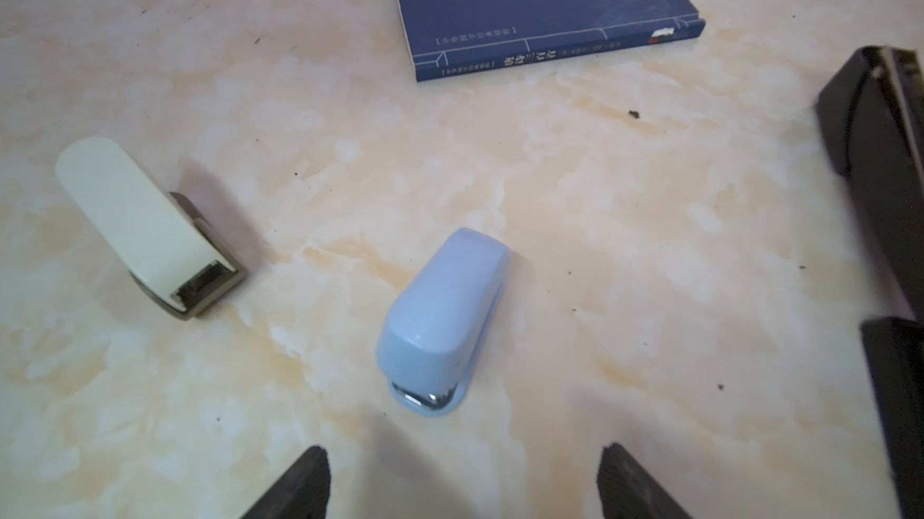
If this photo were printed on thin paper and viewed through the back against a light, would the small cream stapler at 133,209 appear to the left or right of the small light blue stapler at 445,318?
Right.
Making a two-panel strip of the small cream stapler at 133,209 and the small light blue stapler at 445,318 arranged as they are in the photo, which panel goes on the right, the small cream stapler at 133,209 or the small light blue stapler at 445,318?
The small light blue stapler.
